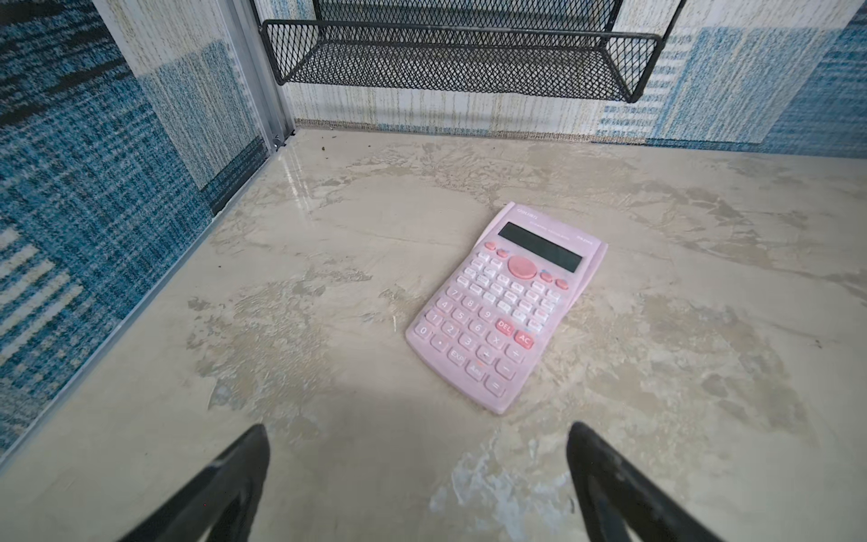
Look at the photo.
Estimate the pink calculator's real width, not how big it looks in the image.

approximately 7.5cm

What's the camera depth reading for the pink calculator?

approximately 18.8cm

